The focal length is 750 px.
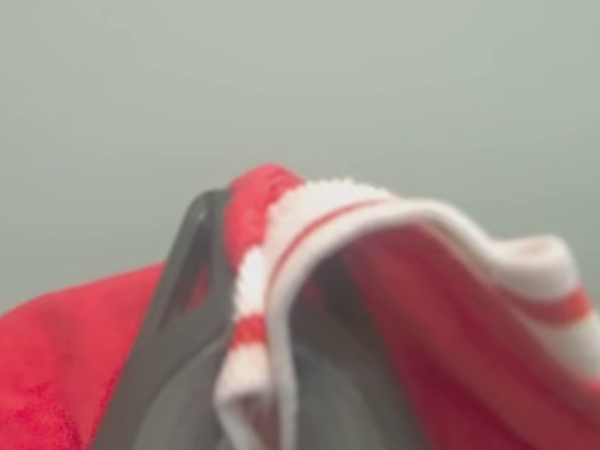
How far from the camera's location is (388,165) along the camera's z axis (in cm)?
69.2

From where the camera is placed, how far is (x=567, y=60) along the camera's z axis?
24.72 inches

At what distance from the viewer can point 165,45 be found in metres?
0.67

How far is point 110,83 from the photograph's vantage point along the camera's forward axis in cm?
69.2

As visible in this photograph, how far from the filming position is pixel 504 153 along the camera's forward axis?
67.3 centimetres

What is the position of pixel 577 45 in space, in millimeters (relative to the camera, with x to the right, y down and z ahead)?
(230, -150, 621)

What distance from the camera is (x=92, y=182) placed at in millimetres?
745

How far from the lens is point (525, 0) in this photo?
610mm

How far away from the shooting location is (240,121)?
693mm

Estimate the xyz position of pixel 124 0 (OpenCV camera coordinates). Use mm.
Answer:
(-158, -201, 653)

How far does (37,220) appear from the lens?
0.78 m
